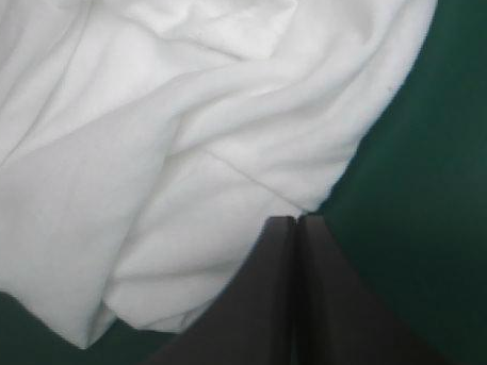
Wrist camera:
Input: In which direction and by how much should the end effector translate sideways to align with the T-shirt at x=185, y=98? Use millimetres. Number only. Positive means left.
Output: 30
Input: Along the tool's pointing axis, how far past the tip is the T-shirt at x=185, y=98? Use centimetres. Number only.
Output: 3.3
